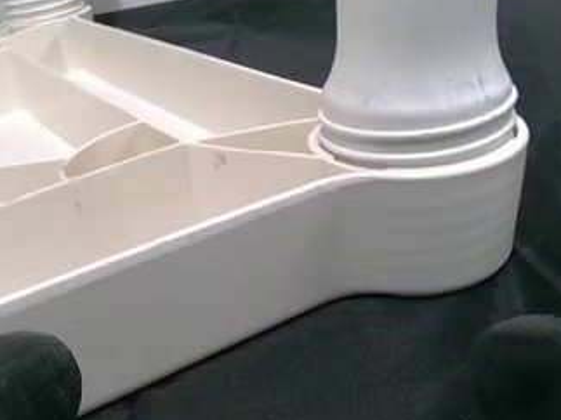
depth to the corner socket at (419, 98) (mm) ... 162
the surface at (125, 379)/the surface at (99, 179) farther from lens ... surface at (99, 179)
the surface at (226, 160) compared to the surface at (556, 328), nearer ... surface at (556, 328)
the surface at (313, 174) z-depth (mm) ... 175
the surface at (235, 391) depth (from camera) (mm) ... 153
